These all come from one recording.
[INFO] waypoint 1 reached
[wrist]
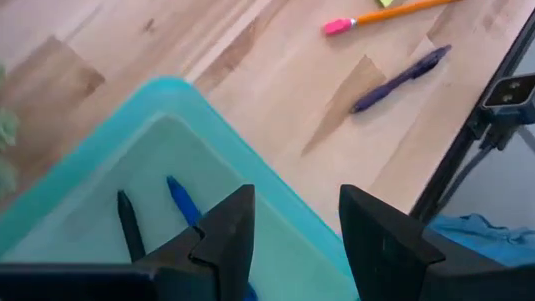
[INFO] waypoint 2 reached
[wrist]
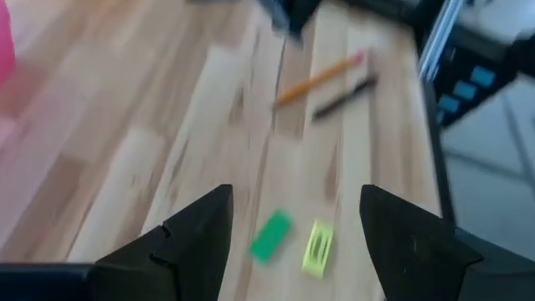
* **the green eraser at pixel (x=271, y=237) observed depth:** 30.4 cm
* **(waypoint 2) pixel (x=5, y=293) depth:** 3.6 cm
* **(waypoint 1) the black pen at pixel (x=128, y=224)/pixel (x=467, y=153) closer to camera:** the black pen at pixel (x=128, y=224)
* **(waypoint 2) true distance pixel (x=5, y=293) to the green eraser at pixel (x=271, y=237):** 27.8 cm
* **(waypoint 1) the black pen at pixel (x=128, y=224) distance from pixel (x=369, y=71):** 24.2 cm
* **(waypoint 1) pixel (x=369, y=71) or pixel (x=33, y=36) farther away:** pixel (x=369, y=71)
